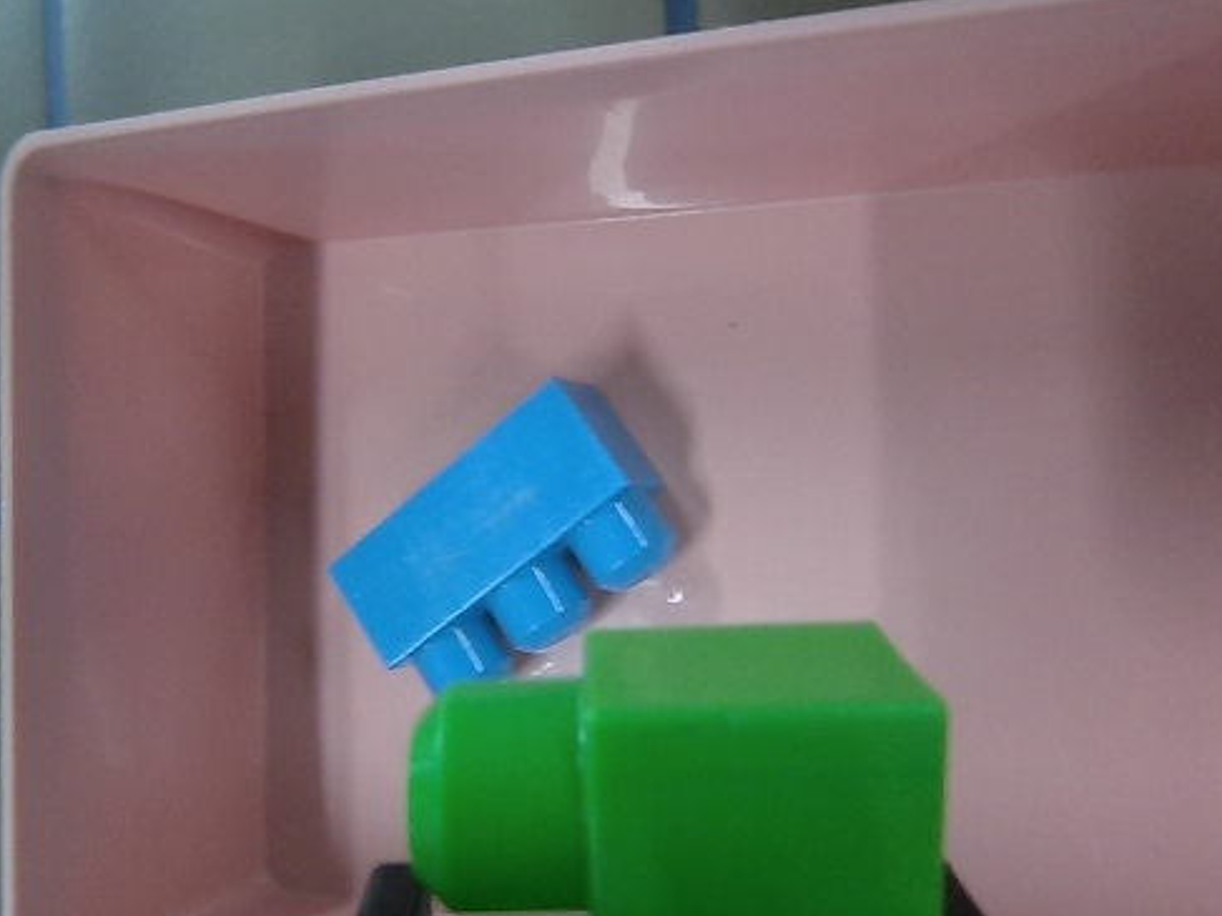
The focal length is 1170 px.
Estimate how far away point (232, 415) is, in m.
0.388
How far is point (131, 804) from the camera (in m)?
0.347
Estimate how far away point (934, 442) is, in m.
0.320
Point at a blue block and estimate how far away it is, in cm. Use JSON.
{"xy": [475, 570], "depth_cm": 33.3}
